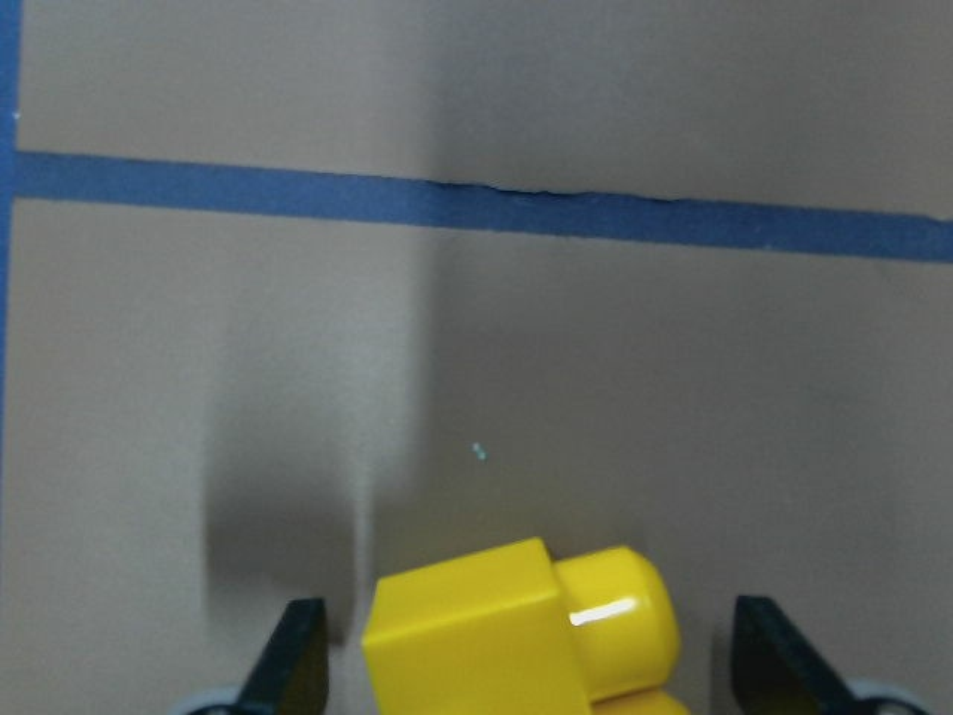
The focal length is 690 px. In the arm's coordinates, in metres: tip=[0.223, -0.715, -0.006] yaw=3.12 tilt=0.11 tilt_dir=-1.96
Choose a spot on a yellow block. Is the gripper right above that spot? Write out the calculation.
Yellow block: pixel (523, 624)
Going straight down, the gripper lands at: (534, 608)
Gap right in the picture ≈ -0.005 m
Gap up in the picture ≈ 0.010 m (measured in the arm's xy plane; from this camera angle, the point appears below the landing spot)
Picture right, in the arm's axes = (cos(yaw), sin(yaw)) = (cos(3.12), sin(3.12)) = (-1.000, 0.022)
Picture up, in the arm's axes = (-sin(yaw), cos(yaw)) = (-0.022, -1.000)
Move = gap right * picture right + gap up * picture up = -0.005 * (-1.000, 0.022) + 0.010 * (-0.022, -1.000) = (0.005, -0.010) m
New position = tip + move = (0.223, -0.715) + (0.005, -0.010) = (0.228, -0.725) m
Distance to move = sqrt(0.005^2 + (-0.010)^2) = 0.011 m
Lined up (within 0.02 m)? 0.011 < 0.02, so yes
